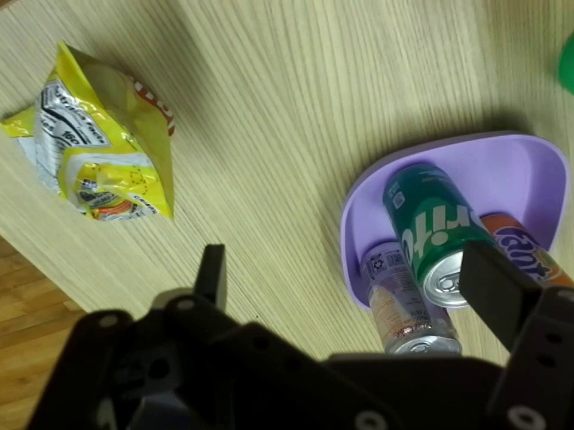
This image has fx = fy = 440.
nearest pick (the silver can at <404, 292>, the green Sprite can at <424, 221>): The green Sprite can
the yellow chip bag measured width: 9.7 centimeters
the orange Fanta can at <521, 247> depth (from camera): 34.9 centimeters
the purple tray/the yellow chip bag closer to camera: The yellow chip bag
